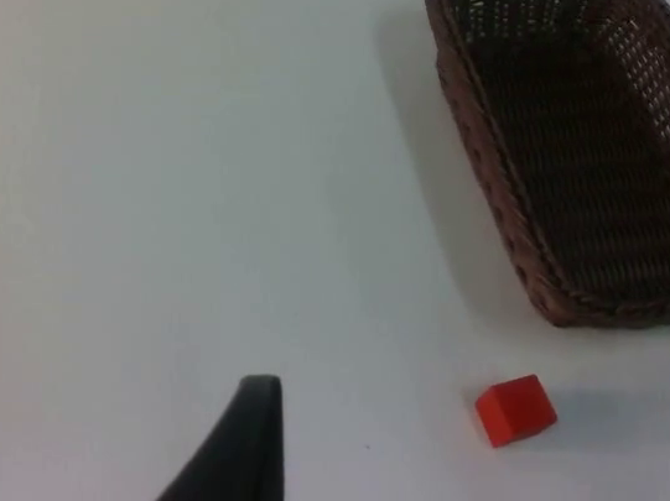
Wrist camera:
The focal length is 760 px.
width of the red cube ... 4.0 cm
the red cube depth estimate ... 42.2 cm
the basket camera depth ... 51.9 cm
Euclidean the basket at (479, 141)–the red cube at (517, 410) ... 18.6 cm
